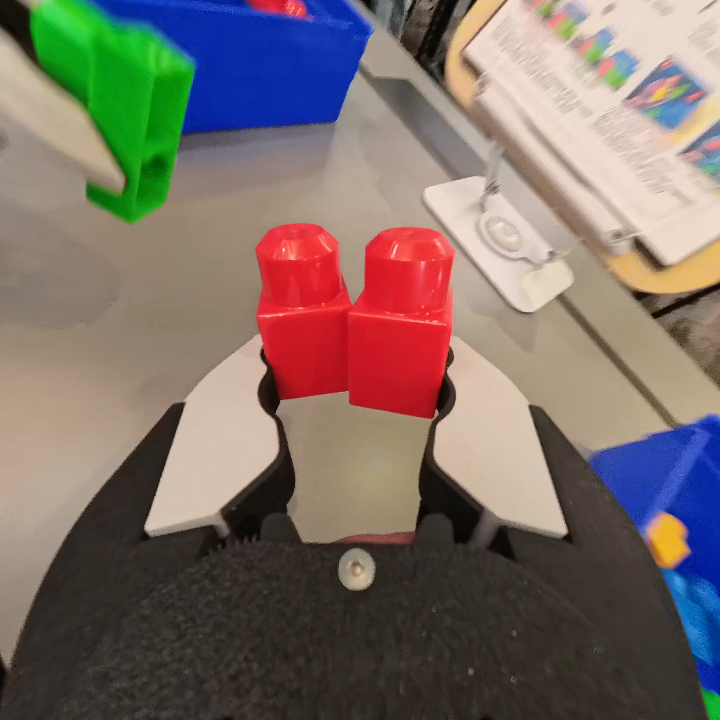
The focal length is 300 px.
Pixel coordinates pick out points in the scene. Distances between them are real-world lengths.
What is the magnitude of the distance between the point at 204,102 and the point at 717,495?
1.971ft

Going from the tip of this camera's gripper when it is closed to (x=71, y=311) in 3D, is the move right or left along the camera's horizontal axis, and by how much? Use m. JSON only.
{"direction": "left", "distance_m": 0.203}

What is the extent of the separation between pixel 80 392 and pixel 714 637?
526 mm

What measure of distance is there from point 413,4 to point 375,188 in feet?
4.487

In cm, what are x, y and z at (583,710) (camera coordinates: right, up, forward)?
(2.7, -4.3, 3.7)

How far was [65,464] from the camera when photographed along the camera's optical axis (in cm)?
17.9

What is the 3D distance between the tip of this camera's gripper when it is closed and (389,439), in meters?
0.139

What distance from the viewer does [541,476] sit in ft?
0.225

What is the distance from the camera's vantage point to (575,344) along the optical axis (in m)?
0.400

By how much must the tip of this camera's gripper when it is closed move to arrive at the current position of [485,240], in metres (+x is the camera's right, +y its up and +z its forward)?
(0.175, 0.156, 0.277)

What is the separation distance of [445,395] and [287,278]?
0.207 ft

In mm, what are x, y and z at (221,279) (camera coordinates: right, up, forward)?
(-121, 70, 264)

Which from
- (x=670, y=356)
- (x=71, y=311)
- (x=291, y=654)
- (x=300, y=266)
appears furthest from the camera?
(x=670, y=356)

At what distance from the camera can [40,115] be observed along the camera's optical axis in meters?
0.101

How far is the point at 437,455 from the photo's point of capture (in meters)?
0.073

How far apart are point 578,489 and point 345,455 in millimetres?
188

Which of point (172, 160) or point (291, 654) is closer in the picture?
point (291, 654)

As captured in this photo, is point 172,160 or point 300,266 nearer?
point 300,266

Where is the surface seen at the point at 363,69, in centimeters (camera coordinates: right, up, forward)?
(0.6, 49.5, 51.5)

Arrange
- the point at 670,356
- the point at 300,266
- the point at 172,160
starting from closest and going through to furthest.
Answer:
the point at 300,266, the point at 172,160, the point at 670,356

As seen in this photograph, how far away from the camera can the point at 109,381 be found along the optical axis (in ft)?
0.670

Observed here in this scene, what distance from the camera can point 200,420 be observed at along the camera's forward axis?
3.23 inches

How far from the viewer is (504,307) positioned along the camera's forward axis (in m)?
0.381

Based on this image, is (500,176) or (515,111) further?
(500,176)

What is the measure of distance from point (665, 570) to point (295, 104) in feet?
1.984

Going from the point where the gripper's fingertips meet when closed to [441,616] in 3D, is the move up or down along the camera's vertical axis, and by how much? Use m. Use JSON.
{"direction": "down", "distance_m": 0.047}

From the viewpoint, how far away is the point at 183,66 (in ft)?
0.385
